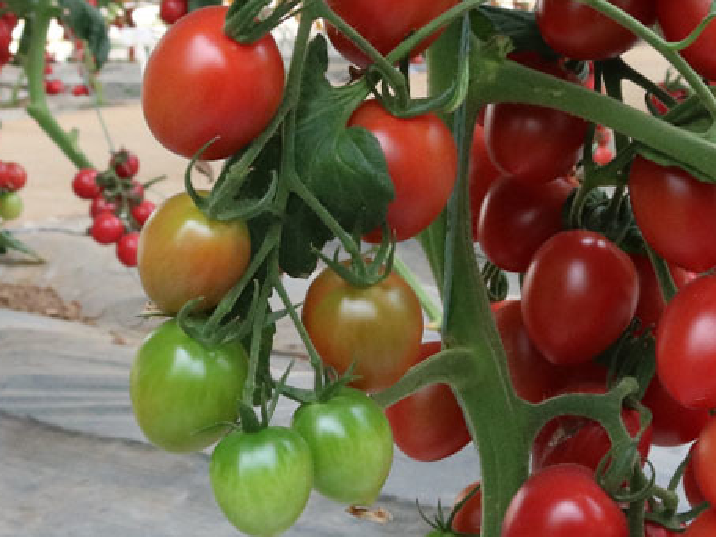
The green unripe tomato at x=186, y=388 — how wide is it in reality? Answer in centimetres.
3.0 cm
